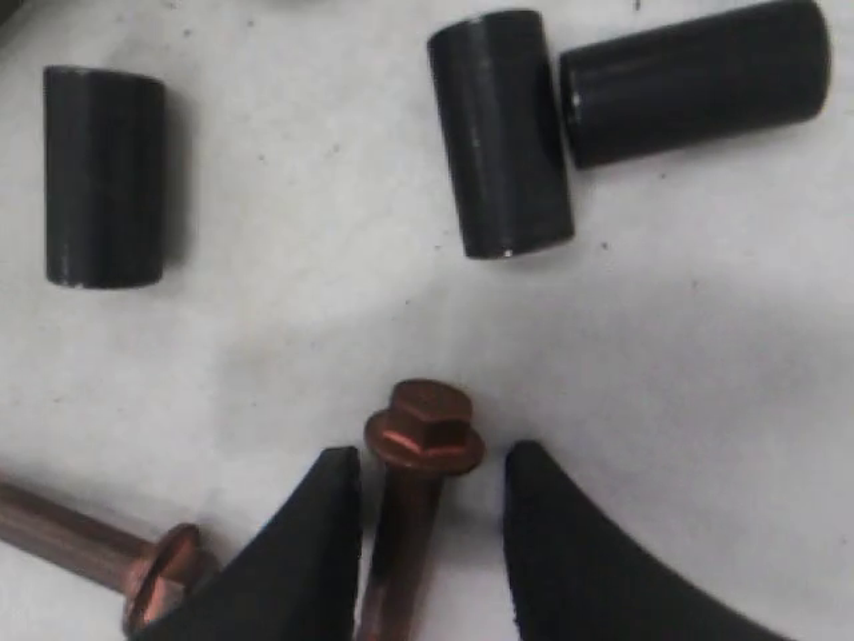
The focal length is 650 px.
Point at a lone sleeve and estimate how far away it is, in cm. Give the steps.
Pixel: (104, 176)
Endpoints: (105, 70), (105, 287)
Size in the image = 287 - 70 = 217 px
Physical size ≈ 3.1 cm
Depth = focal length × physical size / size in the image = 650 × 3.1 / 217 = 9.3 cm
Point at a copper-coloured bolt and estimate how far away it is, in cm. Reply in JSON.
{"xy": [407, 533], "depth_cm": 11.0}
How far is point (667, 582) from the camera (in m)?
0.075
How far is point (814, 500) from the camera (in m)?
0.111
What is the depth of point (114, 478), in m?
0.122
